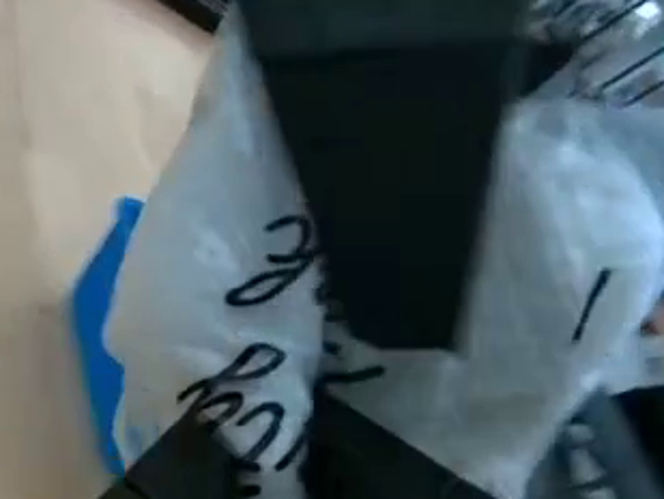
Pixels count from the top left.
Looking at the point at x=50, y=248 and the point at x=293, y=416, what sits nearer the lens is the point at x=293, y=416.
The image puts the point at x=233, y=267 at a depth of 0.088 m.
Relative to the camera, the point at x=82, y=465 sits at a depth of 0.256 m.
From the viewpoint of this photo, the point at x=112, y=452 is 0.268 m away.
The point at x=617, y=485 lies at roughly 2.446 m from the camera.
